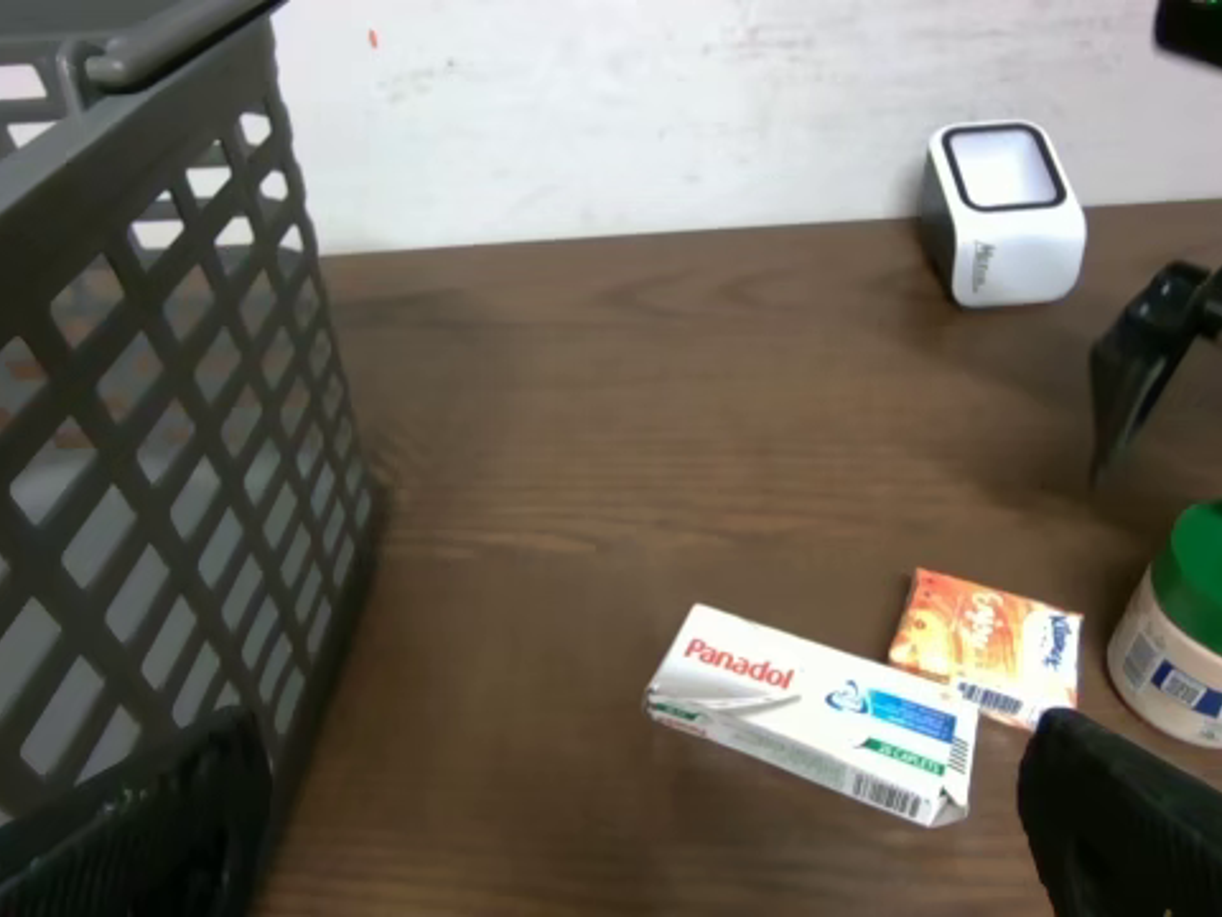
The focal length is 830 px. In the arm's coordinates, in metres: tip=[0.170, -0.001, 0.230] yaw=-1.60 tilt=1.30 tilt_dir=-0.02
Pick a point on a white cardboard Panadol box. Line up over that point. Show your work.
White cardboard Panadol box: pixel (836, 717)
Where the gripper would land: below the picture
Error right in the picture ≈ 0.067 m
Error up in the picture ≈ 0.130 m
Picture right, in the arm's axes = (cos(yaw), sin(yaw)) = (cos(-1.60), sin(-1.60)) = (-0.029, -1.000)
Picture up, in the arm's axes = (-sin(yaw), cos(yaw)) = (1.000, -0.029)
Move = error right × picture right + error up × picture up = 0.067 × (-0.029, -1.000) + 0.130 × (1.000, -0.029) = (0.128, -0.071) m
Target = tip + move = (0.170, -0.001) + (0.128, -0.071) = (0.298, -0.072) m
Distance to move = √(0.128² + (-0.071)²) = 0.146 m
Lined up before the move (within 0.02 m)? 0.146 ≥ 0.02, so no
